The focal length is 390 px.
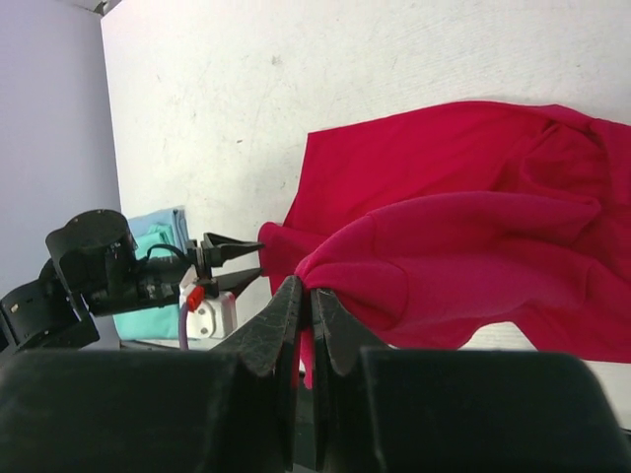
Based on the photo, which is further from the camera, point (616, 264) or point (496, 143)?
point (496, 143)

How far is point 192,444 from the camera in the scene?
0.029 m

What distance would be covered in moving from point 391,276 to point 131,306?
351 mm

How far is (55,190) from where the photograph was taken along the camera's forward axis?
0.795 metres

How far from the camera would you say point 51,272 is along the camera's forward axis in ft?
1.244

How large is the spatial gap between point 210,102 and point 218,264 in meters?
0.324

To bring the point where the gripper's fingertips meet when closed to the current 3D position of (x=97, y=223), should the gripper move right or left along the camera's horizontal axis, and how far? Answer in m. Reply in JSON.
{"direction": "left", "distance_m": 0.214}

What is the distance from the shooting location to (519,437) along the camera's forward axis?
2.9cm

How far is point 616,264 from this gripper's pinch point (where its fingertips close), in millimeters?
296

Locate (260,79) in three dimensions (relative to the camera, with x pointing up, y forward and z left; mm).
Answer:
(226, 560, 76)

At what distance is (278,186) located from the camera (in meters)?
0.553

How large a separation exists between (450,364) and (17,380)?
0.036m

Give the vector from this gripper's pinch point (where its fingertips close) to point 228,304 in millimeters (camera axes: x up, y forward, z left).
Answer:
(-49, 234, 81)

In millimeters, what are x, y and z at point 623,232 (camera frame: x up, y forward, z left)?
(2, 307, -248)

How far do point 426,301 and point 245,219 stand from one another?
18.08 inches

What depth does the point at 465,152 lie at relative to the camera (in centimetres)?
39.4

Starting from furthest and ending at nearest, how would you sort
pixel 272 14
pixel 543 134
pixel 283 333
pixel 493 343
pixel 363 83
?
pixel 272 14
pixel 363 83
pixel 493 343
pixel 543 134
pixel 283 333

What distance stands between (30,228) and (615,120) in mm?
923

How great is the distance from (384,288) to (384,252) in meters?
0.019

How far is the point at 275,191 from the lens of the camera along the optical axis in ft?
1.824

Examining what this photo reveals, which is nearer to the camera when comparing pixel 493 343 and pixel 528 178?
pixel 528 178

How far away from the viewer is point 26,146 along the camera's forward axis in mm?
760

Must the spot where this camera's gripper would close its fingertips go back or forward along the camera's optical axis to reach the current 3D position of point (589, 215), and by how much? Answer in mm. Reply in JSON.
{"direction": "forward", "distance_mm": 160}

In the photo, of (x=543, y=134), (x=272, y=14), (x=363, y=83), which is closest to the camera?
(x=543, y=134)

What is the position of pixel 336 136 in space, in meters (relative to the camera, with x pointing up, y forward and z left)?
(0.123, 0.485, -0.029)

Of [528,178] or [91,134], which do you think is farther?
[91,134]

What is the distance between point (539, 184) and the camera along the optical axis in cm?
34.4
